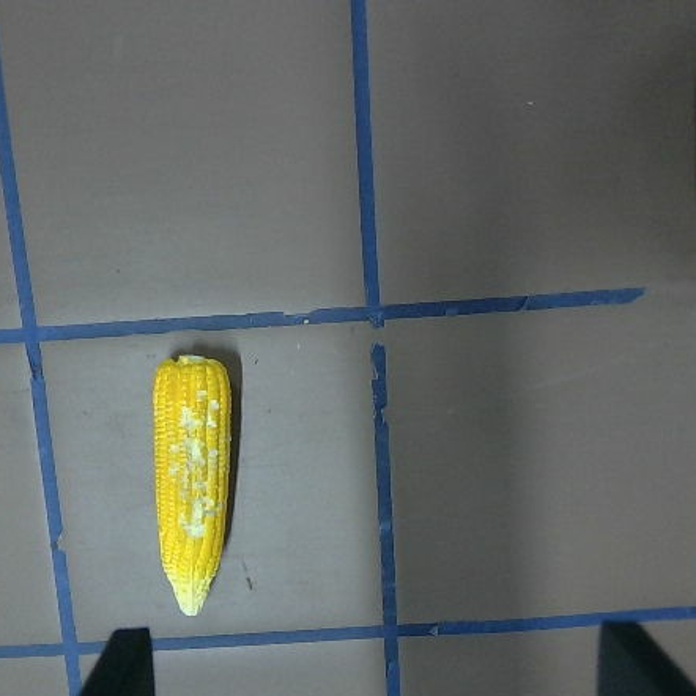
The forward offset of the corn from the gripper's fingertips along the gripper's axis is 31.2 cm.
Measured left/right from the fingertips, the corn sits 9.2 cm to the left.
